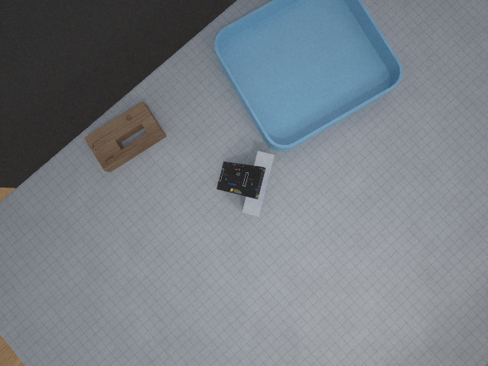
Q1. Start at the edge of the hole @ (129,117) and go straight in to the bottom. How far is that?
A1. Roughly 0.4 cm.

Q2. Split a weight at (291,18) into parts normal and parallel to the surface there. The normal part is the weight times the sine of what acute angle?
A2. Roughly 90°.

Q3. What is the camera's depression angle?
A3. Roughly 87°.

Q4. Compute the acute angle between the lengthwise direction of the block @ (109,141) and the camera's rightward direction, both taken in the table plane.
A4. Roughly 33°.

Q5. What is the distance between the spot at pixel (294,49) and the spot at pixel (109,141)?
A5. Roughly 42.2 cm.

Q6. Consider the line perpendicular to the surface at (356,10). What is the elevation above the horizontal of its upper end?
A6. Roughly 0°.

